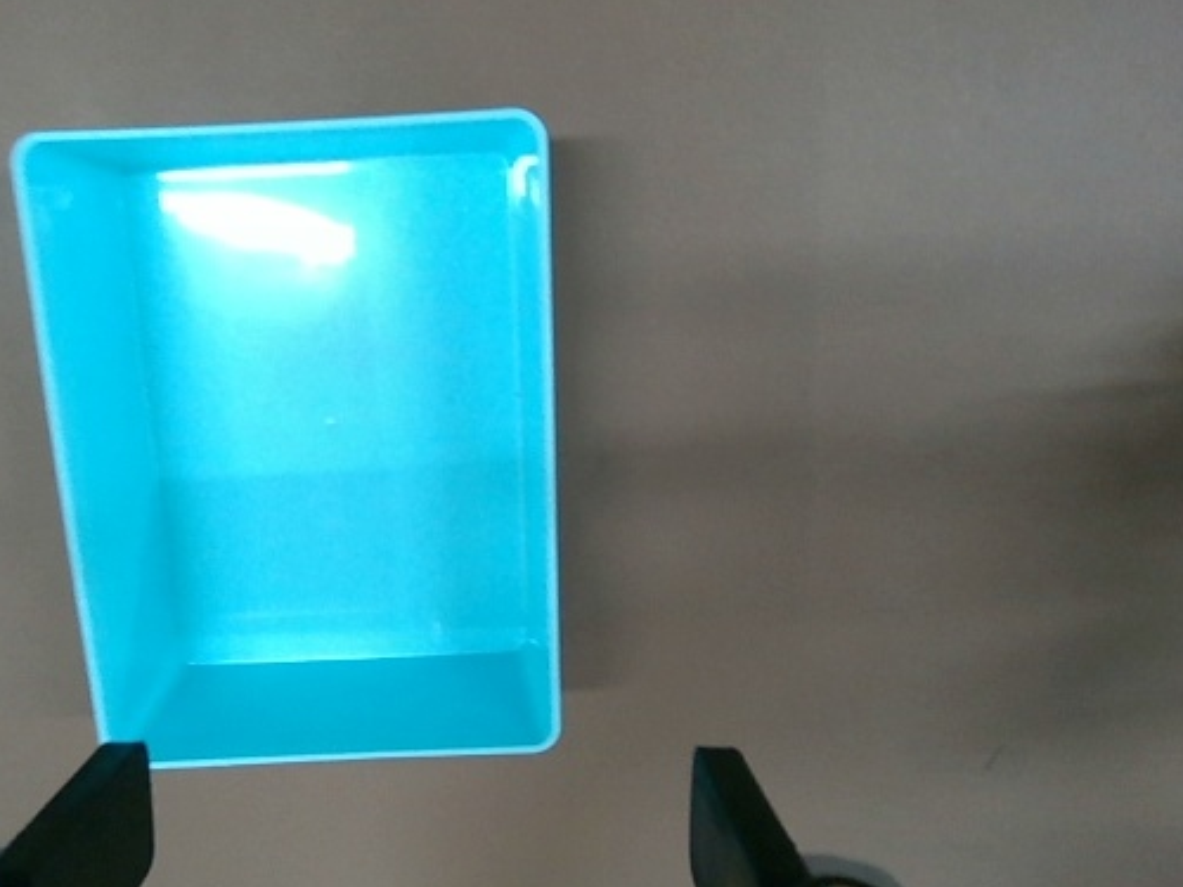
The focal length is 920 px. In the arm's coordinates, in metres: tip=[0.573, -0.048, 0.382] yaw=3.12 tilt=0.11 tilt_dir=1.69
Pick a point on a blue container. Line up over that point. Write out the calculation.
Blue container: at (330, 422)
Where the gripper would land: (451, 430)
Gap right in the picture: about -0.072 m
Gap up in the picture: about 0.006 m
Picture right, in the arm's axes = (cos(yaw), sin(yaw)) = (cos(3.12), sin(3.12)) = (-1.000, 0.022)
Picture up, in the arm's axes = (-sin(yaw), cos(yaw)) = (-0.022, -1.000)
Move = gap right * picture right + gap up * picture up = -0.072 * (-1.000, 0.022) + 0.006 * (-0.022, -1.000) = (0.072, -0.008) m
Target = tip + move = (0.573, -0.048) + (0.072, -0.008) = (0.645, -0.056) m
Distance to move = sqrt(0.072^2 + (-0.008)^2) = 0.072 m
Already lined up (within 0.02 m)? 0.072 >= 0.02, so no
